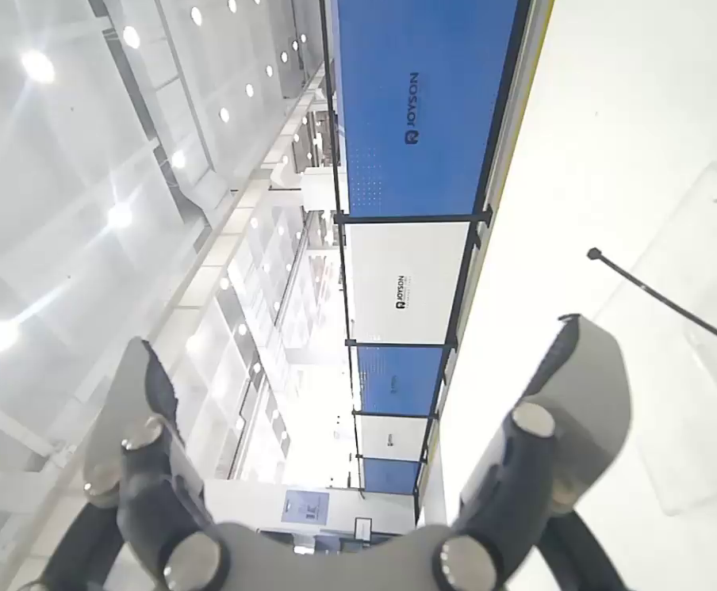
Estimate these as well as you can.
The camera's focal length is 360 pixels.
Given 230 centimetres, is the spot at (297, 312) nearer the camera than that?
no
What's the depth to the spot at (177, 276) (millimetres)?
4235
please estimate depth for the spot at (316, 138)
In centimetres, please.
561.8
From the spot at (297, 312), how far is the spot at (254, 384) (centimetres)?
126.3
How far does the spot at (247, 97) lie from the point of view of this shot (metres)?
5.081
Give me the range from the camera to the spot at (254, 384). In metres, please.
5.267
